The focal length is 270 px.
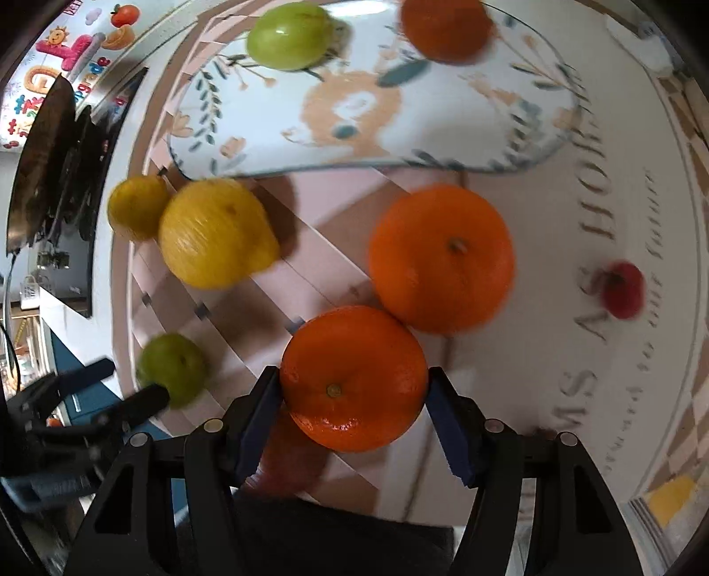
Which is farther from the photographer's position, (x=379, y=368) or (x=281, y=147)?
(x=281, y=147)

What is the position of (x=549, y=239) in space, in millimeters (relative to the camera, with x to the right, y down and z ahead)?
(107, -33, 117)

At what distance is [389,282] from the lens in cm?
10.0

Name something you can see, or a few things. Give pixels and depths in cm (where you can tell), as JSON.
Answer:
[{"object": "orange", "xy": [445, 29]}, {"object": "small red fruit", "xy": [623, 288]}, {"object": "green apple", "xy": [290, 35]}, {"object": "floral plate", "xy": [443, 129], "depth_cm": 12.0}]

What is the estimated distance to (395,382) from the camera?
0.089m

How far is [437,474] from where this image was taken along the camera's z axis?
14.2 centimetres

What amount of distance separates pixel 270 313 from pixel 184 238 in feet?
0.239

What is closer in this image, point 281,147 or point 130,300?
point 281,147

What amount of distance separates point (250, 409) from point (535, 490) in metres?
0.190

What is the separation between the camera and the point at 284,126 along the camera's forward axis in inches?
5.72

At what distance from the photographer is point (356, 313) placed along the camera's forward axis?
103 mm

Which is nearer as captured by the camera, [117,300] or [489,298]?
[489,298]

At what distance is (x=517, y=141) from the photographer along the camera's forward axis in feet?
0.337

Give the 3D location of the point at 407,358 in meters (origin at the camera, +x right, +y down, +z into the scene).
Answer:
(0.019, 0.020, 0.093)

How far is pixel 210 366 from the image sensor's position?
182 millimetres

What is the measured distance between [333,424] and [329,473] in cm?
10.4

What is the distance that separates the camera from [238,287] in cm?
16.9

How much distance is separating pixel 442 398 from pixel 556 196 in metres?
0.128
